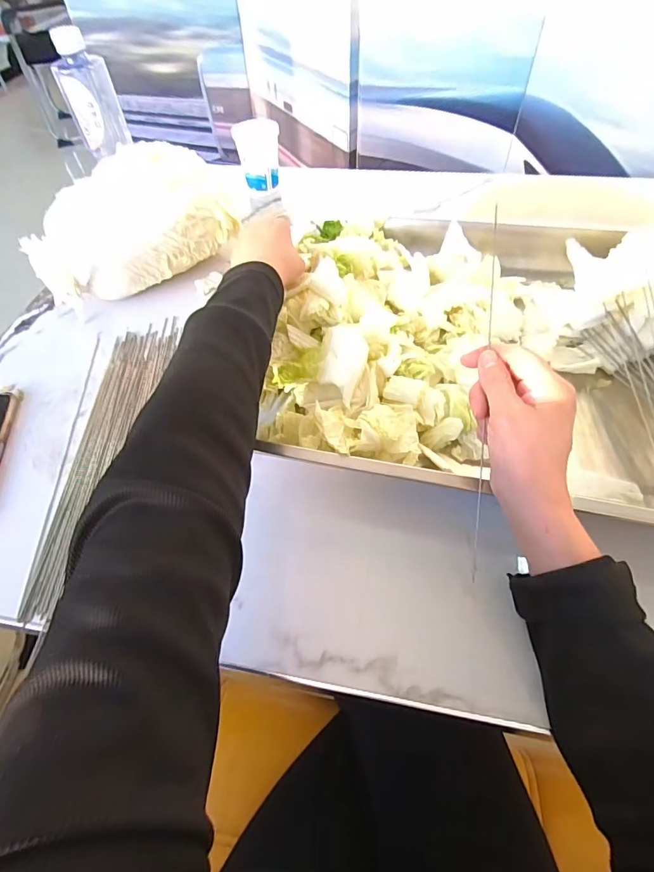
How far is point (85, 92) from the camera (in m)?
0.52
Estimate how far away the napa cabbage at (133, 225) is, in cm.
54.6
